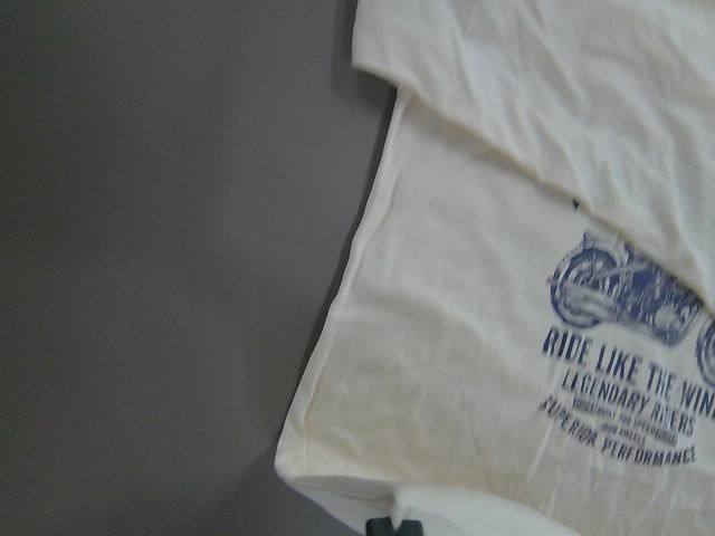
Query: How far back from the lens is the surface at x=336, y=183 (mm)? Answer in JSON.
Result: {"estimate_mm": 281}
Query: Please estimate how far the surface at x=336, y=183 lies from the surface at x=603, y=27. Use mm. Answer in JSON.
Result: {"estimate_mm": 190}
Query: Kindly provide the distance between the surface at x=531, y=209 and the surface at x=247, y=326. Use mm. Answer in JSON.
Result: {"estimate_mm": 178}
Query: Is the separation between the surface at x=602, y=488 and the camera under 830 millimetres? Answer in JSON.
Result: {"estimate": true}
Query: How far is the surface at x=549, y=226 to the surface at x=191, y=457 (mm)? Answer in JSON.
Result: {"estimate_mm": 239}
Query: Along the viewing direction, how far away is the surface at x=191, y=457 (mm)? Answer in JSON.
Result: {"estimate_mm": 260}
